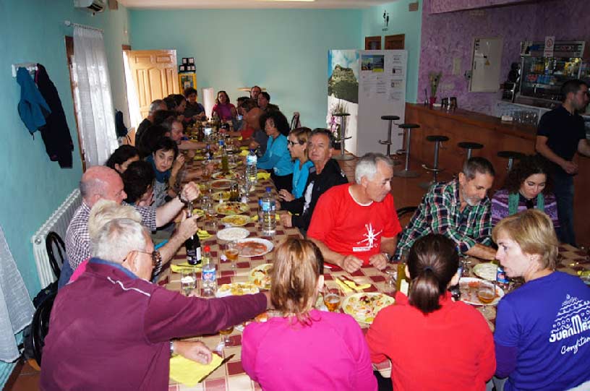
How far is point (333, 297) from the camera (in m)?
2.213
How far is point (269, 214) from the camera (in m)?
3.268
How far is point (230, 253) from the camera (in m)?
2.725
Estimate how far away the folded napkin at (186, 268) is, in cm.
263.4
